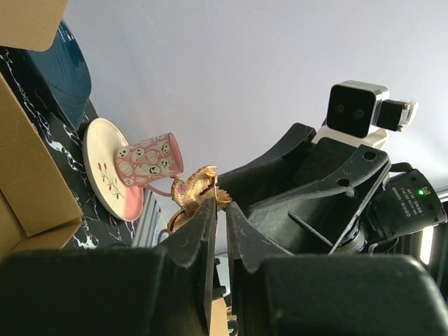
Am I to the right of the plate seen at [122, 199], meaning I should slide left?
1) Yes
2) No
1

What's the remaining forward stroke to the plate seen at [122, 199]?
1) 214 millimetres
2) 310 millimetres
1

